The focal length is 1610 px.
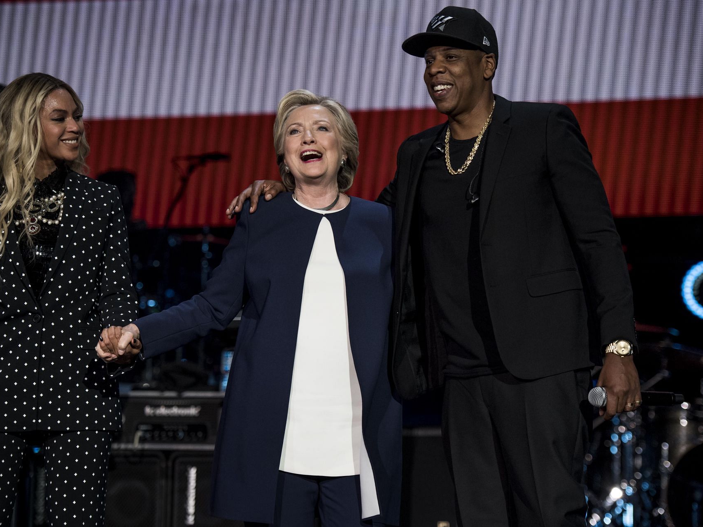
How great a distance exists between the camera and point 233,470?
4.19 metres

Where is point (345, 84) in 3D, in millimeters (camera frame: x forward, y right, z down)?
(10930, -38, -1211)

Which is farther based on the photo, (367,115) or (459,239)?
(367,115)

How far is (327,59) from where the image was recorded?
10.9 m

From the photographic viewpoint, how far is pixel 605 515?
29.0 feet

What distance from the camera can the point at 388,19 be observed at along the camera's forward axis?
1059 cm

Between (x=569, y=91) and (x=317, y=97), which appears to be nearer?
(x=317, y=97)

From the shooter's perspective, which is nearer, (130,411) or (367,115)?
(130,411)

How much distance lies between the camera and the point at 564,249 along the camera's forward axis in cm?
395

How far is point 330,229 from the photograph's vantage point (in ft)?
14.8

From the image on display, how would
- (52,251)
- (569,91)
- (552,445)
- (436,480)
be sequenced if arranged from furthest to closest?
1. (569,91)
2. (436,480)
3. (52,251)
4. (552,445)

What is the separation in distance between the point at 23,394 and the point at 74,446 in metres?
0.19

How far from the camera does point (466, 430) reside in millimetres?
3982

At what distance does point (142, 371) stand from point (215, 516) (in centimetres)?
503

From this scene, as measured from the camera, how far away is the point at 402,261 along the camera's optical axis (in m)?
4.25

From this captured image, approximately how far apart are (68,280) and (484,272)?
1.18 metres

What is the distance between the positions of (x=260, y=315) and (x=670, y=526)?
202 inches

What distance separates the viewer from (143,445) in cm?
791

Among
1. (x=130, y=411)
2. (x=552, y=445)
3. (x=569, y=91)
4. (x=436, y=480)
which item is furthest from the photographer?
(x=569, y=91)

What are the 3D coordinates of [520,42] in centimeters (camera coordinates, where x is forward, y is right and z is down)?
(1036, 109, -142)

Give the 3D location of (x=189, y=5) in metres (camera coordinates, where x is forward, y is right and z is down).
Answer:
(11.21, -1.13, -1.79)

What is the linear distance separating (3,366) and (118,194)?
80cm

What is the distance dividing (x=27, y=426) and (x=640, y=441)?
5980mm
